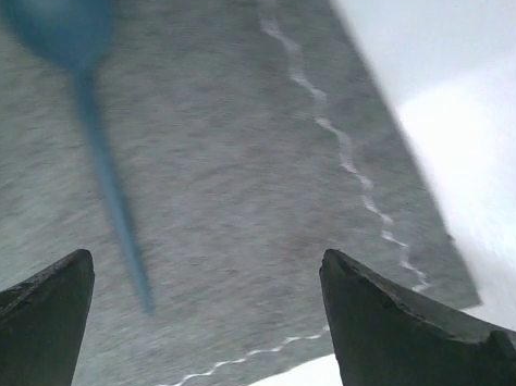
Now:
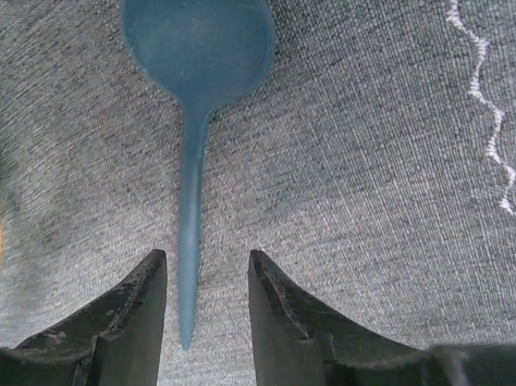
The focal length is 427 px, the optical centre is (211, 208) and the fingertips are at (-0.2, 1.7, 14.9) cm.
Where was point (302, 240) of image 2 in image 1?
[182, 181]
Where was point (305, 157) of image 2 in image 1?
[165, 103]
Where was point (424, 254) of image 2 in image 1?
[280, 179]
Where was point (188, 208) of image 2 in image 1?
[88, 166]
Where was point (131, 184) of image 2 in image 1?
[35, 147]
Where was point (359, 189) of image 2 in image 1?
[213, 126]
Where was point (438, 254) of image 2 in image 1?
[290, 177]
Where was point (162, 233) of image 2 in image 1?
[70, 192]
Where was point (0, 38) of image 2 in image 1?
out of view
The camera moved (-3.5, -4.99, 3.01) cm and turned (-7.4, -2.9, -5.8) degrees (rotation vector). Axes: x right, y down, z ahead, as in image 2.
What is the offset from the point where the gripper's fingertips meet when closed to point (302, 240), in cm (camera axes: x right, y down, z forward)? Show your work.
Match in image 1: (182, 181)
Lens distortion: small
With the camera's turn undone = (182, 181) rotated by (7.4, 2.9, 5.8) degrees = (209, 123)
Disparity in y = 123 - 240 = -117 px
Pixels from centre = 123 - 208 = -85 px
Depth = (focal length * move down - pixels from centre * move ahead) / disparity = (427 * (-4.99) - (-85) * 3.01) / (-117) = (-2130.73 - (-255.85)) / (-117) = -1874.88 / (-117) = 16.0 cm
Right of the camera = (x - centre x) * depth / focal length = (302 - 211) * 16.0 / 427 = 3.4 cm
Down from the camera = (y - centre y) * depth / focal length = (240 - 208) * 16.0 / 427 = 1.2 cm
From the fingertips = (right, down, depth) - fingertips = (3.4, 1.2, 16.0) - (-0.2, 1.7, 14.9) = (3.6, -0.5, 1.1) cm
Between the fingers? maybe
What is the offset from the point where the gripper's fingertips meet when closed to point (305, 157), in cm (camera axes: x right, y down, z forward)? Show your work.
Match in image 1: (165, 103)
Lens distortion: small
With the camera's turn undone = (165, 103) rotated by (7.4, 2.9, 5.8) degrees = (199, 40)
Disparity in y = 40 - 157 = -117 px
Pixels from centre = 40 - 208 = -168 px
Depth = (focal length * move down - pixels from centre * move ahead) / disparity = (427 * (-4.99) - (-168) * 3.01) / (-117) = (-2130.73 - (-505.68)) / (-117) = -1625.05 / (-117) = 13.9 cm
Right of the camera = (x - centre x) * depth / focal length = (305 - 211) * 13.9 / 427 = 3.1 cm
Down from the camera = (y - centre y) * depth / focal length = (157 - 208) * 13.9 / 427 = -1.7 cm
From the fingertips = (right, down, depth) - fingertips = (3.1, -1.7, 13.9) - (-0.2, 1.7, 14.9) = (3.3, -3.4, -1.0) cm
Between the fingers? no
